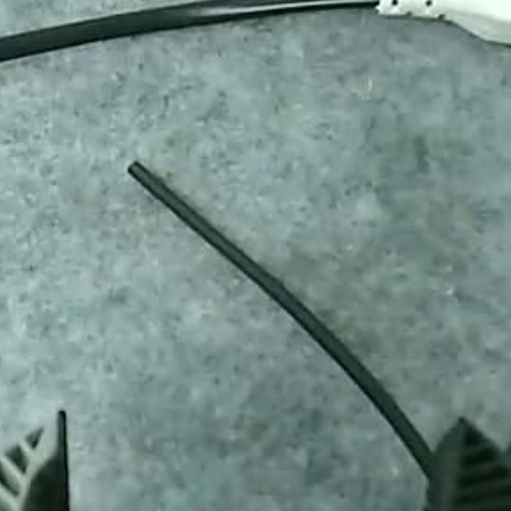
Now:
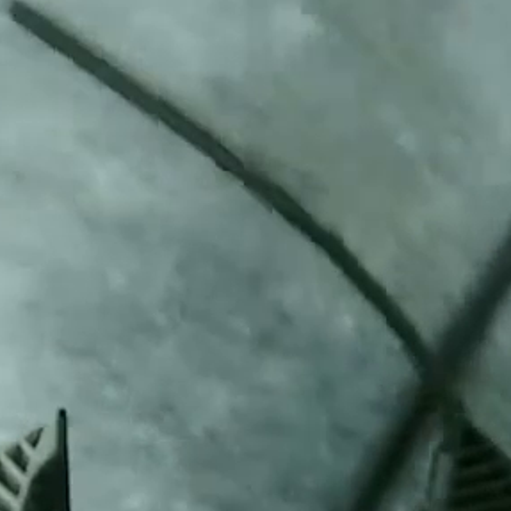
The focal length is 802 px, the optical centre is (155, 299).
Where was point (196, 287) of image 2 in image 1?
[259, 414]
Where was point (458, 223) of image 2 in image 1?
[491, 393]
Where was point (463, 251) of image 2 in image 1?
[495, 418]
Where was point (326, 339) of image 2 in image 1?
[368, 476]
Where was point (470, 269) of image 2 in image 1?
[500, 434]
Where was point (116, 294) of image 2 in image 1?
[189, 410]
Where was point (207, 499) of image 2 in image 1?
out of view
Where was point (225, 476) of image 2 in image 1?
out of view
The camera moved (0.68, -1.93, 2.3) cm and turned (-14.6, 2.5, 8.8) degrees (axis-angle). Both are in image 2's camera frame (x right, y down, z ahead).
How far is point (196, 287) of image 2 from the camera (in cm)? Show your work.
In image 1: (259, 414)
Lens distortion: small
Without the rotation = (259, 414) rotated by (14.6, -2.5, -8.8) degrees = (224, 195)
Shift in y = 195 - 287 = -92 px
Pixels from centre = 195 - 299 = -104 px
Depth = (focal length * move down - pixels from centre * move ahead) / shift = (802 * (-1.93) - (-104) * 2.3) / (-92) = (-1547.86 - (-239.2)) / (-92) = -1308.66 / (-92) = 14.2 cm
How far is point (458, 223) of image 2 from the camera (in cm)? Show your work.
In image 1: (491, 393)
Lens distortion: small
Without the rotation = (491, 393) rotated by (14.6, -2.5, -8.8) degrees = (448, 139)
Shift in y = 139 - 223 = -84 px
Pixels from centre = 139 - 299 = -160 px
Depth = (focal length * move down - pixels from centre * move ahead) / shift = (802 * (-1.93) - (-160) * 2.3) / (-84) = (-1547.86 - (-368)) / (-84) = -1179.86 / (-84) = 14.0 cm
